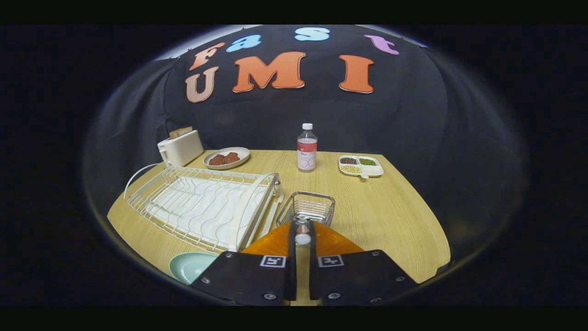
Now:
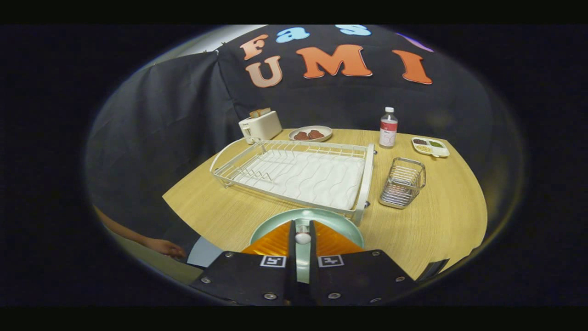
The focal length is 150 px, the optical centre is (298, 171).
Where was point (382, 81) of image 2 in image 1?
[314, 92]
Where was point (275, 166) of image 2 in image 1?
[182, 196]
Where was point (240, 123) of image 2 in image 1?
[159, 144]
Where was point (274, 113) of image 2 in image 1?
[194, 133]
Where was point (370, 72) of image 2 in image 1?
[302, 83]
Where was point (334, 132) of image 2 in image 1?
[253, 154]
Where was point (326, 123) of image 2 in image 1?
[249, 143]
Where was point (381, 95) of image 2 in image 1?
[311, 109]
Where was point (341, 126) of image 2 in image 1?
[264, 146]
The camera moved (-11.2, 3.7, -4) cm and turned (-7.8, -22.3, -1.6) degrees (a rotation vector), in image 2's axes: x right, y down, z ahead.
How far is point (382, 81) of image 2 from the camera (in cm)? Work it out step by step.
Same point in image 1: (314, 92)
Lens distortion: too large to triangulate
Depth ≈ 47.0 cm
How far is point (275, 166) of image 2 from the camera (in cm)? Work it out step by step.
Same point in image 1: (182, 196)
Lens distortion: too large to triangulate
Depth ≈ 51.0 cm
